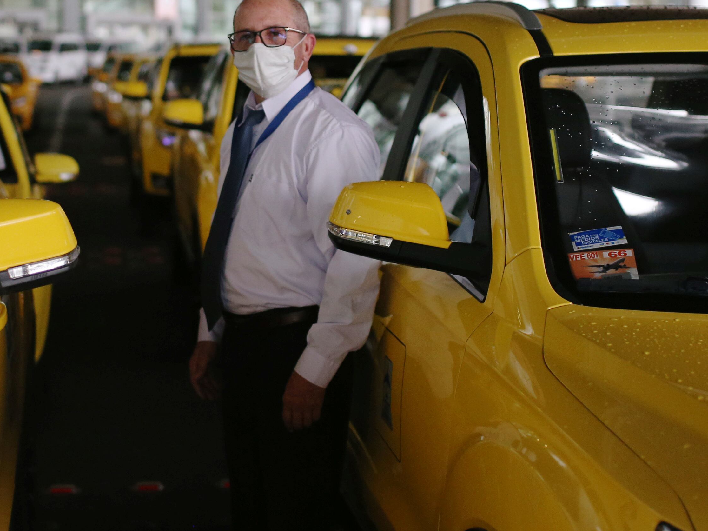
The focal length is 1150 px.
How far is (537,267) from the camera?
262 cm

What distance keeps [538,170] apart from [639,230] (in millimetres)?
702

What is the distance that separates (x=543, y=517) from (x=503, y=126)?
3.68 feet

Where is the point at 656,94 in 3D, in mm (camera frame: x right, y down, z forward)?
(824, -470, 3260)

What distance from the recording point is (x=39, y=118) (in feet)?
96.9

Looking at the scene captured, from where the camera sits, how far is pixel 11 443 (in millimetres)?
3370

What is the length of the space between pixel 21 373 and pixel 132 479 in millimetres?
1283

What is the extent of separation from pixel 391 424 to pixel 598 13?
1.32 m

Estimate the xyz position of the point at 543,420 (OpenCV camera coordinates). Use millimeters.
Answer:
(353, 292, 2239)

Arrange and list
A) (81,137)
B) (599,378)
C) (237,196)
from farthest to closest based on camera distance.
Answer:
(81,137) > (237,196) > (599,378)

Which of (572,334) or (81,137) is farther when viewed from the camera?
(81,137)

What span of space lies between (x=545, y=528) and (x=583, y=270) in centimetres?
85

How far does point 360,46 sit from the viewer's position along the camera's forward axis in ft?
26.0

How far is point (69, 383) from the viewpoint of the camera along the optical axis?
637 cm

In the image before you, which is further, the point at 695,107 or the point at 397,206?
the point at 695,107

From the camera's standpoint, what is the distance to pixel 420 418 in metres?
2.92

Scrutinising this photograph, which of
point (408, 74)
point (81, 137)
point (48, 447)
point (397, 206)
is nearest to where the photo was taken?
point (397, 206)

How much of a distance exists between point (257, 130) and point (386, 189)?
2.36 ft

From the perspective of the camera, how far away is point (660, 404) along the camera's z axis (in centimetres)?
216

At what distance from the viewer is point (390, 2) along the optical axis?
32.4 m

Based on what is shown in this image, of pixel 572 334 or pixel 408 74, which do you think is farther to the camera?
pixel 408 74

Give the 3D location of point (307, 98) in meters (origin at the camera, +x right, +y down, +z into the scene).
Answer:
(-0.13, -0.47, 3.22)

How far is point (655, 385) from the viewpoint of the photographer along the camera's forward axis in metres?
2.22
